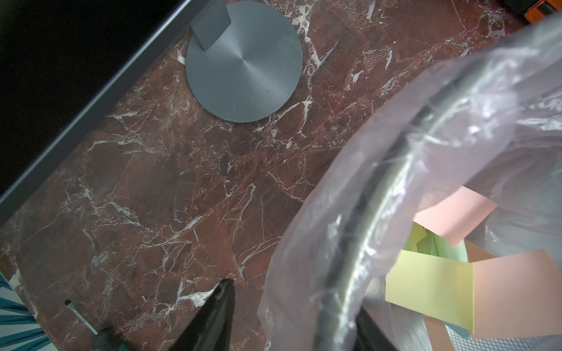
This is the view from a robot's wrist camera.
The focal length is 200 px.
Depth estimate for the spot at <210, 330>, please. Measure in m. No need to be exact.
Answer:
Looks like 0.06 m.
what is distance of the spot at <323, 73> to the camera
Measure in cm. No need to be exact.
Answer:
Roughly 34 cm from the viewpoint.
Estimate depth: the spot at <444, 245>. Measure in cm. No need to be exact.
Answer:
Roughly 20 cm.
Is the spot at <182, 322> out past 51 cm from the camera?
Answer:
no
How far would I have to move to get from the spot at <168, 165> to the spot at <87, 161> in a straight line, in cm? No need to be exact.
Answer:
Just about 15 cm.
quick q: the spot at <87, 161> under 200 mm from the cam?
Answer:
no
